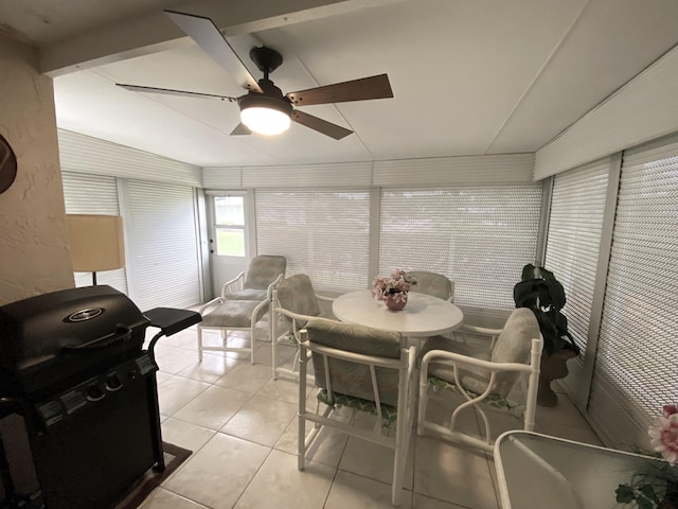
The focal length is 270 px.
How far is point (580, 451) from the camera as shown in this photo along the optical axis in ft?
3.39

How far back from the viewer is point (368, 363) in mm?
1288

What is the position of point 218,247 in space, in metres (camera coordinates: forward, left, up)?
(4.60, 2.04, 0.12)

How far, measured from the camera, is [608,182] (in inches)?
73.8

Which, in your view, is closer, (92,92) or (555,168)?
(92,92)

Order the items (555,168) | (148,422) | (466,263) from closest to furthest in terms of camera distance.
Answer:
(148,422)
(555,168)
(466,263)

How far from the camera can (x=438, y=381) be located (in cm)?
176

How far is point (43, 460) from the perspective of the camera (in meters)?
1.04

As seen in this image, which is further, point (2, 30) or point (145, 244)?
point (145, 244)

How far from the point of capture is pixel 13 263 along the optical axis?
1.24m

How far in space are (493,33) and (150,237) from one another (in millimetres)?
4112

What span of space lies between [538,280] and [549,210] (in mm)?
1248

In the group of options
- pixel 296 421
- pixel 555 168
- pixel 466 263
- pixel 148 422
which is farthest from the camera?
pixel 466 263

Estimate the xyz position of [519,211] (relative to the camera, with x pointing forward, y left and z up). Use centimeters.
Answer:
(313, -209, 50)

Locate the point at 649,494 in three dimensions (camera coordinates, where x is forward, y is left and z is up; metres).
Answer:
(0.79, -0.91, -0.70)

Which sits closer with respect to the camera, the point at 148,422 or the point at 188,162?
the point at 148,422

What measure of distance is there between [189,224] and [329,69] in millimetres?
3688

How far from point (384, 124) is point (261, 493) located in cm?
255

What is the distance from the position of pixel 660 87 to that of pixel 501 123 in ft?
2.84

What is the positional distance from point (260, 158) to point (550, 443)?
3.65 metres

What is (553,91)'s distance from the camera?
5.16 feet

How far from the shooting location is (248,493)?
1453 millimetres

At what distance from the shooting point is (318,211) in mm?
3883
